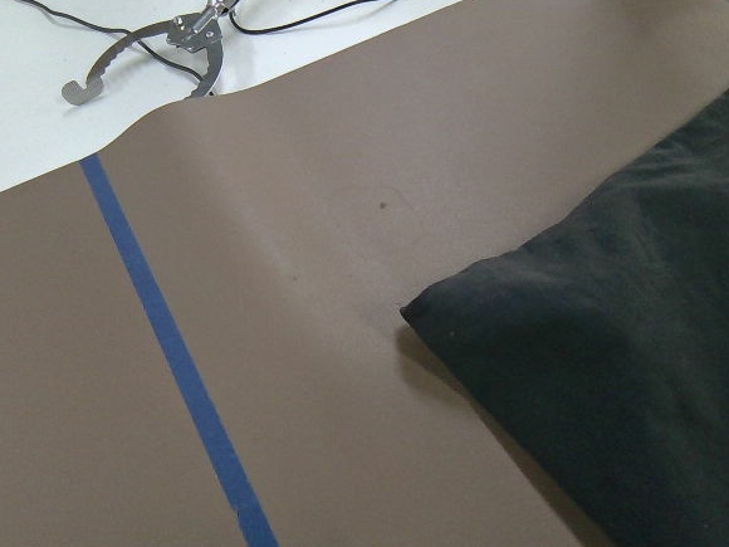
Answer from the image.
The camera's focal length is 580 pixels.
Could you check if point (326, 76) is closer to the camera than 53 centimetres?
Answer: yes
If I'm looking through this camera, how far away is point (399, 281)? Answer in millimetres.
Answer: 275 millimetres.
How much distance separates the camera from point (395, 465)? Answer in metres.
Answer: Approximately 0.229 metres.
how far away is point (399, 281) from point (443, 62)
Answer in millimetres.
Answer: About 156 millimetres, straight-line.
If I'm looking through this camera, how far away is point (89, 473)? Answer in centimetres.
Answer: Maybe 23.0 centimetres.
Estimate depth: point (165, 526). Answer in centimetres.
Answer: Approximately 21.9 centimetres.
